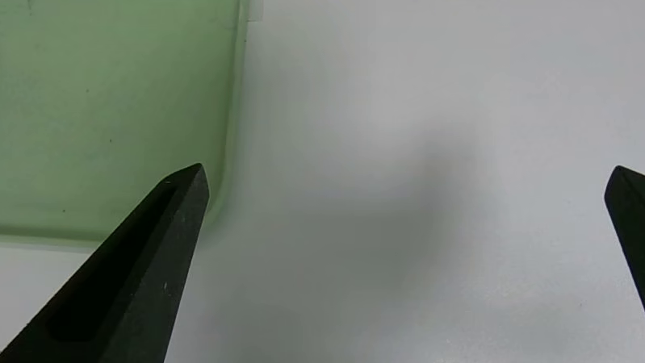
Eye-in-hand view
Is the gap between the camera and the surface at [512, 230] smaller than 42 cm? Yes.
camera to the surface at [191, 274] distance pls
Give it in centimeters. Around 23 cm.
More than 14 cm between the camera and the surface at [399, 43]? Yes.
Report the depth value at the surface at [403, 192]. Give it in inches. Around 9 in.
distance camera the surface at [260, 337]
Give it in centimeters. Around 23 cm.
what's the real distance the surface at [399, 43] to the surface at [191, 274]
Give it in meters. Around 0.14 m.
